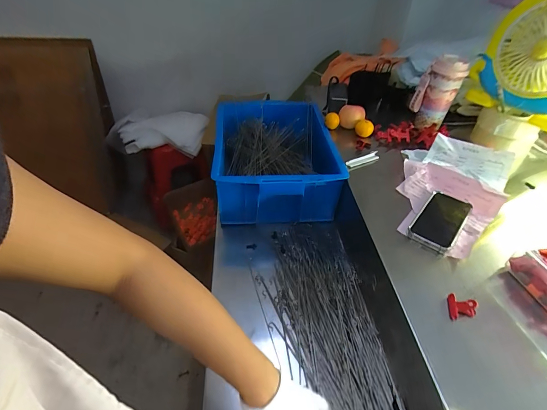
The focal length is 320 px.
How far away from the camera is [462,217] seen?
0.607 m

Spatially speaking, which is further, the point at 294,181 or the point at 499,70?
the point at 499,70

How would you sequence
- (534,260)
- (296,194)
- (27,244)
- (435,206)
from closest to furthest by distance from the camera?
1. (27,244)
2. (534,260)
3. (435,206)
4. (296,194)

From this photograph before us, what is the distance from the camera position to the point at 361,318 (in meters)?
0.591

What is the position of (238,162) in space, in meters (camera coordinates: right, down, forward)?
(-0.100, -0.120, 0.899)

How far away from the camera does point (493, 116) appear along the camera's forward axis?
862 mm

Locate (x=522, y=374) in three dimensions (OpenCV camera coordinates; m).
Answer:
(0.403, 0.274, 0.511)

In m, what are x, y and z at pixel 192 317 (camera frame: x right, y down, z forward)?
(-0.086, 0.119, 0.336)

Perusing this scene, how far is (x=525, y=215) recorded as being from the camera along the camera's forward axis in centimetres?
88.8

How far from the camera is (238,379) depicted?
33.5cm

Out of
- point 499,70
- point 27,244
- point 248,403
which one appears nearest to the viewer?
point 27,244

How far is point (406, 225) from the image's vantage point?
59.2cm

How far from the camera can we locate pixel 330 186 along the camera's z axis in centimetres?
72.2

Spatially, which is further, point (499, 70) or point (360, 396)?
point (499, 70)

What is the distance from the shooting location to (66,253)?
0.789ft

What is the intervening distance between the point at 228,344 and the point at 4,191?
0.805 ft

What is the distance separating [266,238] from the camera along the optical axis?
0.744 meters

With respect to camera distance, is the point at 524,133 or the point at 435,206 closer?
the point at 435,206

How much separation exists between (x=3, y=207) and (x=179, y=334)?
0.690 feet

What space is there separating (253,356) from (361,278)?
0.377 m

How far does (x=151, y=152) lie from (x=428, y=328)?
142.3 cm

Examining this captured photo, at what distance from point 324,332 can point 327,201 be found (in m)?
0.305

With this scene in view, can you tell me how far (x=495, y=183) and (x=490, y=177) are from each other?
0.018 metres
